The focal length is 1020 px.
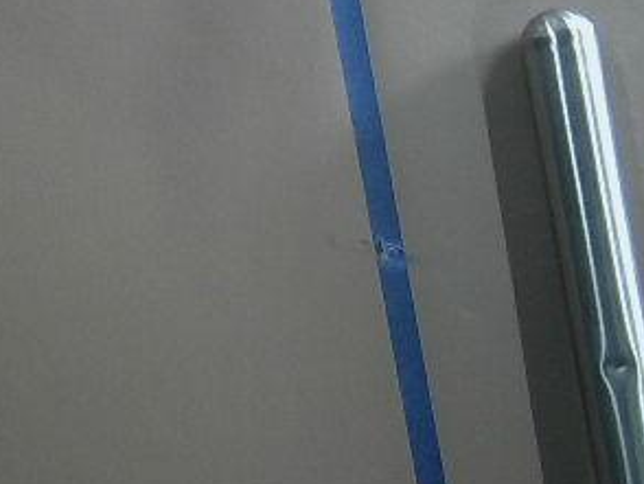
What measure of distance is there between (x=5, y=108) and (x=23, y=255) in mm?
51

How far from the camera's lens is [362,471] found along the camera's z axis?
1.198 ft

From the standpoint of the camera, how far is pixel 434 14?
1.139 feet

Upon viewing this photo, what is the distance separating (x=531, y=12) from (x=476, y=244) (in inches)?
3.18

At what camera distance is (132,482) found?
1.172 ft

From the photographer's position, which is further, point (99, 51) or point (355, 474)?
point (355, 474)

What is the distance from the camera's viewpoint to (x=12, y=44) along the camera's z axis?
1.094 ft

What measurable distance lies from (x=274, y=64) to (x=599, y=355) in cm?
14.3

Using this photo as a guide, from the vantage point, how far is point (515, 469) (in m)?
0.370

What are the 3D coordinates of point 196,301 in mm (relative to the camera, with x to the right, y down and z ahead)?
(-43, 20, 351)

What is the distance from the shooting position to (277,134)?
13.66 inches

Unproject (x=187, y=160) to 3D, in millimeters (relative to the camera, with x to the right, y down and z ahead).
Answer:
(-46, -28, 345)

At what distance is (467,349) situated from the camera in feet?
1.191

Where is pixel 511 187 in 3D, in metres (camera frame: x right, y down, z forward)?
(0.064, -0.019, 0.357)

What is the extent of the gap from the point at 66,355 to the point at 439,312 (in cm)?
12.9

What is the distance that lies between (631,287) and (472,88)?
83 mm

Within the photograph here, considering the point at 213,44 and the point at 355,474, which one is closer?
the point at 213,44

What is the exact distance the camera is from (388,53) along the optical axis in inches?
13.67

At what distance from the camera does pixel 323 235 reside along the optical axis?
1.158 ft
